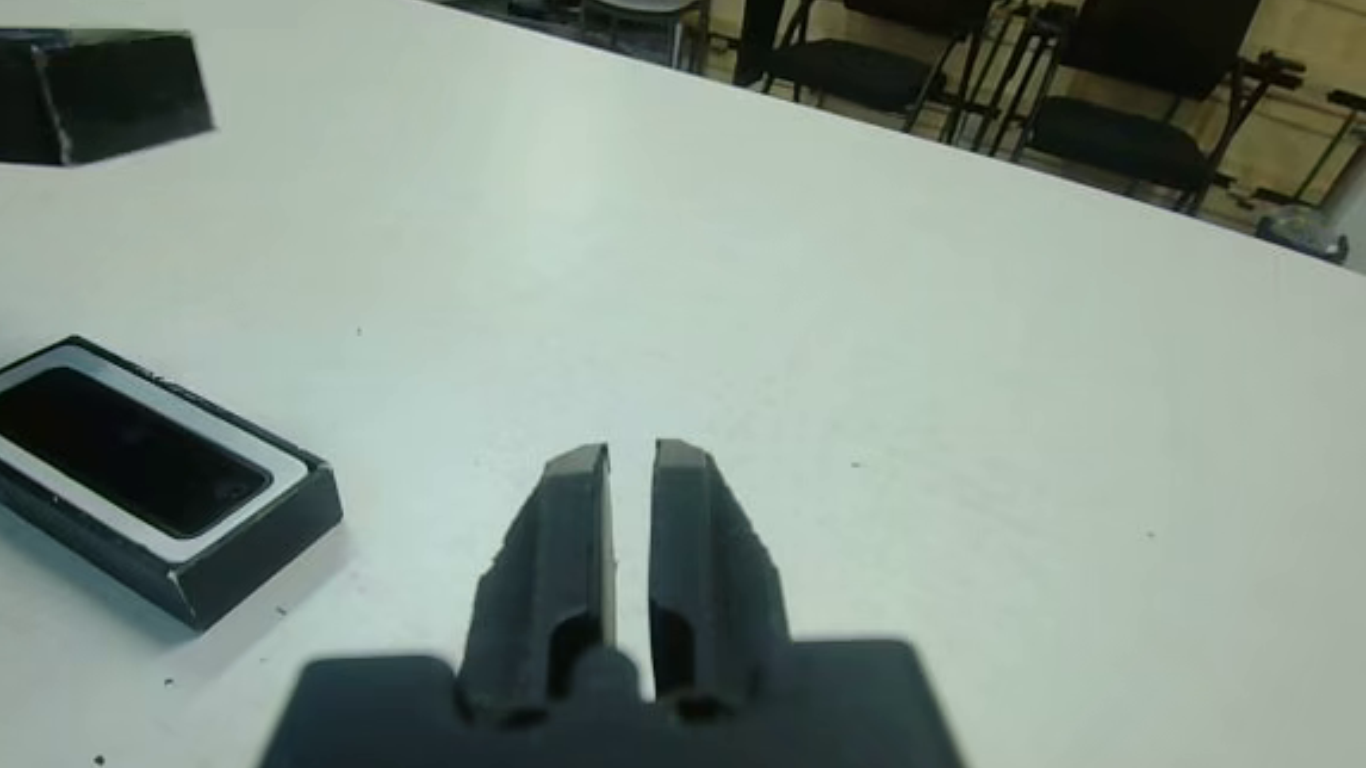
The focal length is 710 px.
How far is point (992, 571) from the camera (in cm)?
22.5
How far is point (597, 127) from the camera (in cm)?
48.2
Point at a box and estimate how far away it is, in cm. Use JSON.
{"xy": [160, 485], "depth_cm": 18.3}
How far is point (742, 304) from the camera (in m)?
0.330
